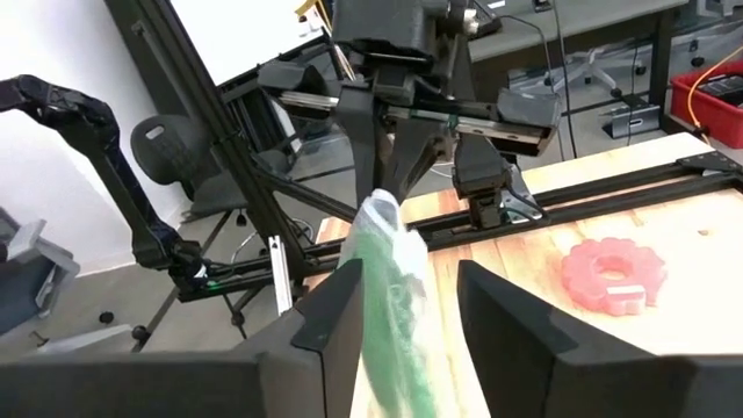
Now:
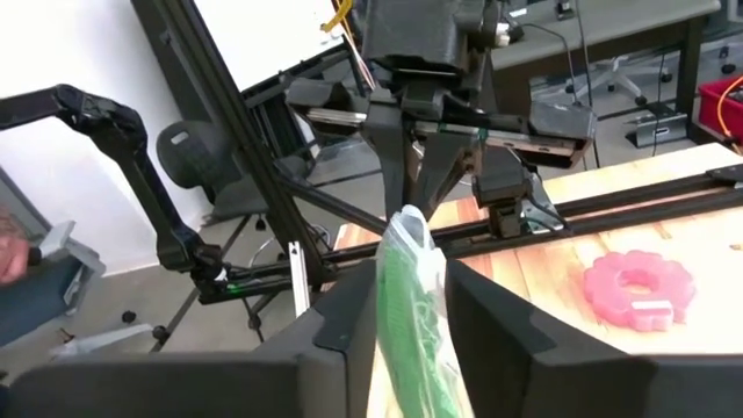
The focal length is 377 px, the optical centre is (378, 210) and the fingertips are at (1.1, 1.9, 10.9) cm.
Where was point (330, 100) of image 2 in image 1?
[302, 83]
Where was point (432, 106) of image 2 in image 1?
[403, 91]
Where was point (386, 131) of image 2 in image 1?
[357, 116]
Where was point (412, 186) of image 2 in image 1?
[383, 170]
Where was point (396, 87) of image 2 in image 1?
[368, 72]
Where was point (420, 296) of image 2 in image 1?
[396, 279]
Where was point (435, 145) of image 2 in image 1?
[405, 130]
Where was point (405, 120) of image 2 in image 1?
[377, 105]
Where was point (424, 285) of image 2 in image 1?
[401, 268]
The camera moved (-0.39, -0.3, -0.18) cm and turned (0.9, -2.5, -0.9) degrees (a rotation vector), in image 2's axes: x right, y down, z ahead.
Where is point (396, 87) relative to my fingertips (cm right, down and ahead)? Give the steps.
Match in image 1: (368, 72)
Lens distortion: small
Corrected for the turn = (368, 72) rotated by (-0.9, 2.5, 0.9) degrees = (387, 79)
Shift in x = 387 - 396 = -9 px, too small to triangulate
Depth by eye: about 21.9 cm
Right of the camera = (x - centre x) * depth / focal length = (396 - 378) * 21.9 / 377 = 1.0 cm
Down from the camera = (y - centre y) * depth / focal length = (87 - 210) * 21.9 / 377 = -7.1 cm
From the fingertips = (right, down, depth) - fingertips = (1.0, -7.1, 21.9) - (1.1, 1.9, 10.9) = (-0.1, -9.0, 11.0) cm
Between the fingers? no
